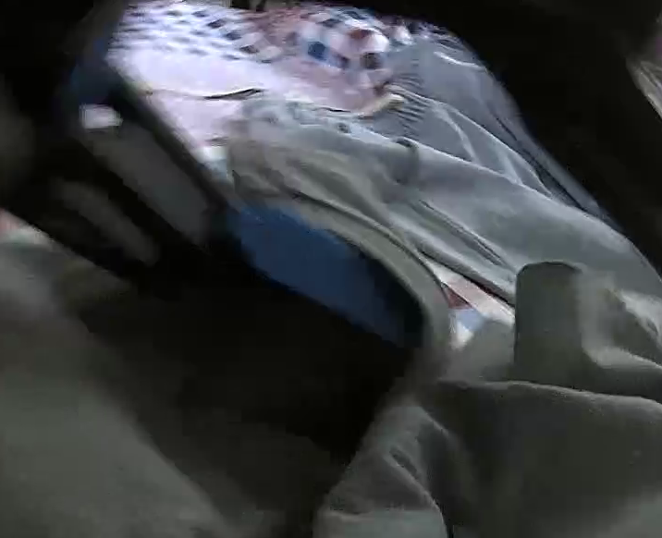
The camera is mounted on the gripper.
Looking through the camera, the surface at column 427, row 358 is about 6 in away.
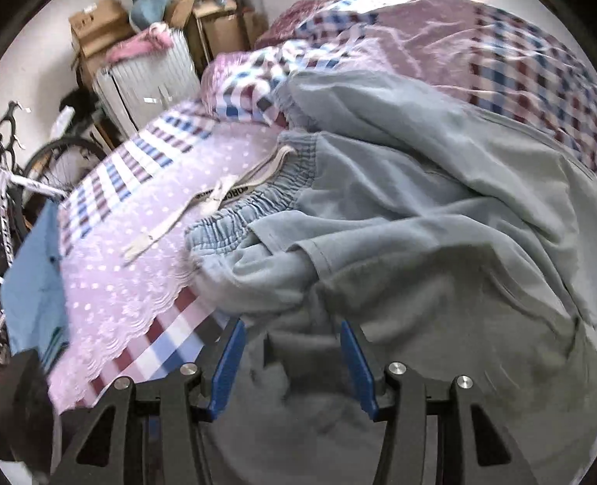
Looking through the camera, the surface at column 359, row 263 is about 7 in away.
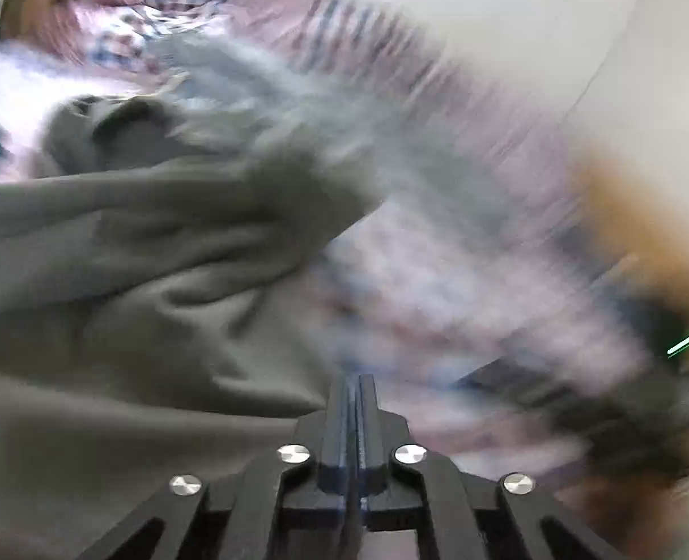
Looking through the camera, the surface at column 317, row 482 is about 3 in away.
